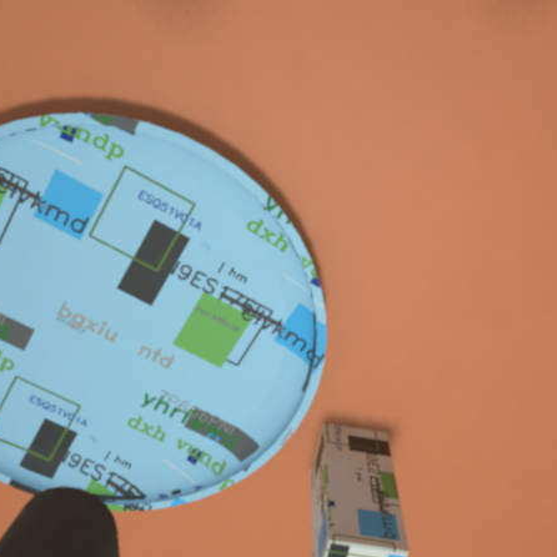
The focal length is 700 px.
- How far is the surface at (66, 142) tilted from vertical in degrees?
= 69
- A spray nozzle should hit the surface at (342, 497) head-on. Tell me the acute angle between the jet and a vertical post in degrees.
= 90
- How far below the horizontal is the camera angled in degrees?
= 66
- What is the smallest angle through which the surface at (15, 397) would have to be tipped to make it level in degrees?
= 0
